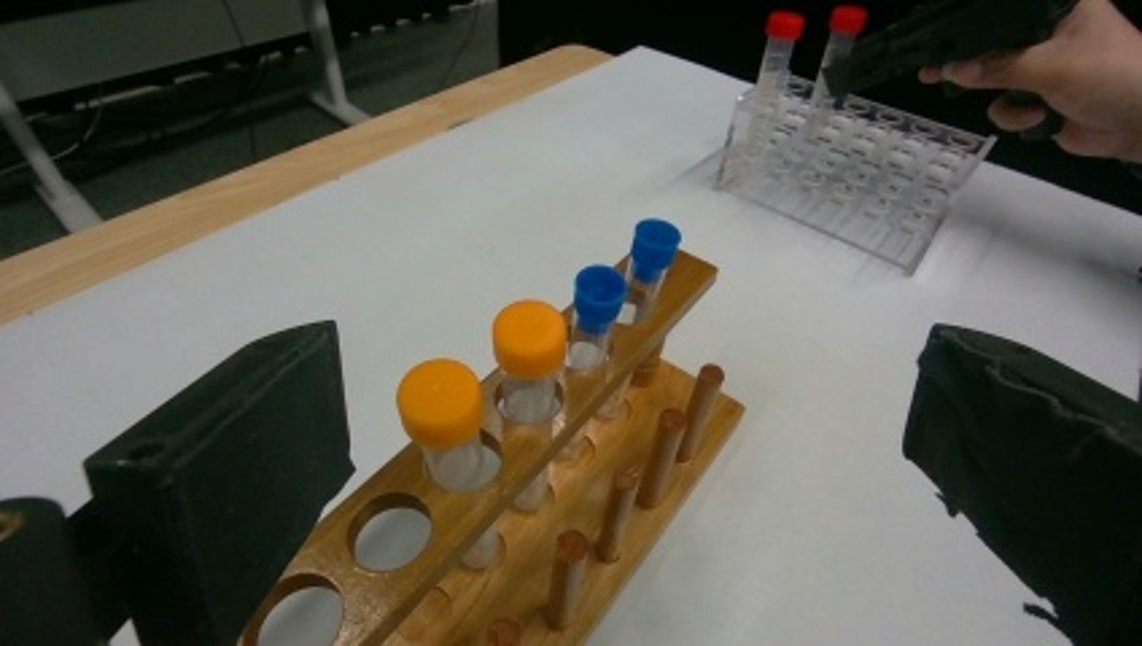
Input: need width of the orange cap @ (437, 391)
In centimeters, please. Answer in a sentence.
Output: The estimated width of the orange cap @ (437, 391) is 2.0 centimeters.
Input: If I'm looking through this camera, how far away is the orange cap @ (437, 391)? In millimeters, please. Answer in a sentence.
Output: In camera coordinates, the orange cap @ (437, 391) has a depth of 145 millimeters.
